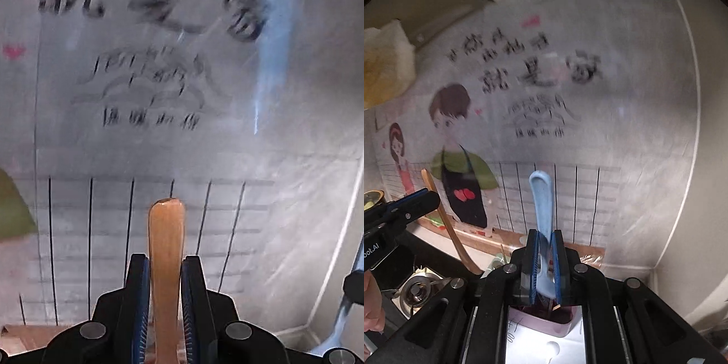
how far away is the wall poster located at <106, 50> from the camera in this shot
28.2 cm.
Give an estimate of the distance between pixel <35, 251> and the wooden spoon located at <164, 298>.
25.4 cm.
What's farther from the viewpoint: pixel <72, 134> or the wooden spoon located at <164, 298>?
Pixel <72, 134>.
